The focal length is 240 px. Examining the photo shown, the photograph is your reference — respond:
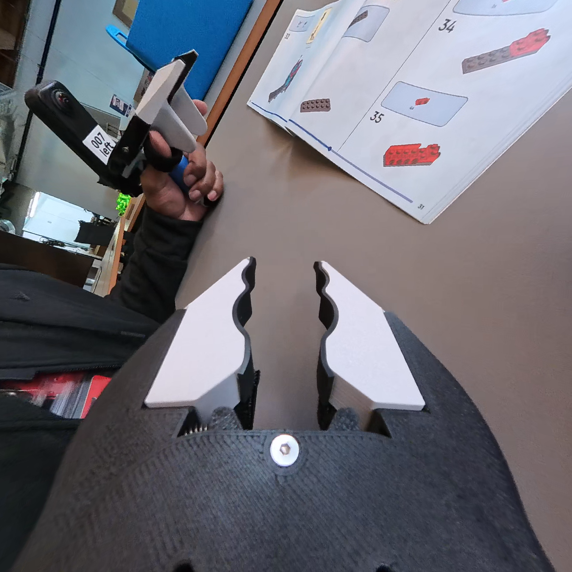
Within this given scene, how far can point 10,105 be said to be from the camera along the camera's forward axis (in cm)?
418.1

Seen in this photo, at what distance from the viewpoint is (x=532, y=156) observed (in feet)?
0.343

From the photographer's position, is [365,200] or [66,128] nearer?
[365,200]

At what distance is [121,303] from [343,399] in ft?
1.329

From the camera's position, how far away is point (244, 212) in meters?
0.284

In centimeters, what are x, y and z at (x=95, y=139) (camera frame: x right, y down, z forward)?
(-22.7, -17.5, 28.7)

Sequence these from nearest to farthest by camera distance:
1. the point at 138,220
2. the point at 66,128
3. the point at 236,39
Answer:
the point at 66,128 < the point at 236,39 < the point at 138,220

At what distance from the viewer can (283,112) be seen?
25.5 centimetres

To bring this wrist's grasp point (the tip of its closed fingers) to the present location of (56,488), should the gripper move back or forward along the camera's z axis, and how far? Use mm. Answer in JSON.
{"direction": "back", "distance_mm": 105}

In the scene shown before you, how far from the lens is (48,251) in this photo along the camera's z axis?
1.814 m

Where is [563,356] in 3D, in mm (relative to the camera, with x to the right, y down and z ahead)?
(96, 24, 83)

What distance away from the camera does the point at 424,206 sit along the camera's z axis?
0.133 metres

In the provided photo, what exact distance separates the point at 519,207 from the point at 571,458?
0.306ft

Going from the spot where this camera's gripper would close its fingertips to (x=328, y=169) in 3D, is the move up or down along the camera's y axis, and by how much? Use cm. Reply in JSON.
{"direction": "up", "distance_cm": 8.1}

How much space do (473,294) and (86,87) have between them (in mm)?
7094

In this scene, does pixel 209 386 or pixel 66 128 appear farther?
pixel 66 128

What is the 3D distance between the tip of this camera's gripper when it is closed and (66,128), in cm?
30.5

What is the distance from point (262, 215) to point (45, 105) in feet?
0.805

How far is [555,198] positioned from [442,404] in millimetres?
99

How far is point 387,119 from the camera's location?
164 millimetres

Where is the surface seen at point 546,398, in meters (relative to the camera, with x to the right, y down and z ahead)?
(0.091, 0.039, 0.083)

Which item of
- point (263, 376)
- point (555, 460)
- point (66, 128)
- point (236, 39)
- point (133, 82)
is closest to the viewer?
point (555, 460)

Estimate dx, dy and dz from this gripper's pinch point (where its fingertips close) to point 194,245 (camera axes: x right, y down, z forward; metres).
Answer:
(-0.140, -0.048, 0.221)

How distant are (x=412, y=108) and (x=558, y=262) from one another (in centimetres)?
12.4

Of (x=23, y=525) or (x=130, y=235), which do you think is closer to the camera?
(x=23, y=525)

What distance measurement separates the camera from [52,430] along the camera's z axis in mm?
225

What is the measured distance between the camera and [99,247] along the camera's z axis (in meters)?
3.295
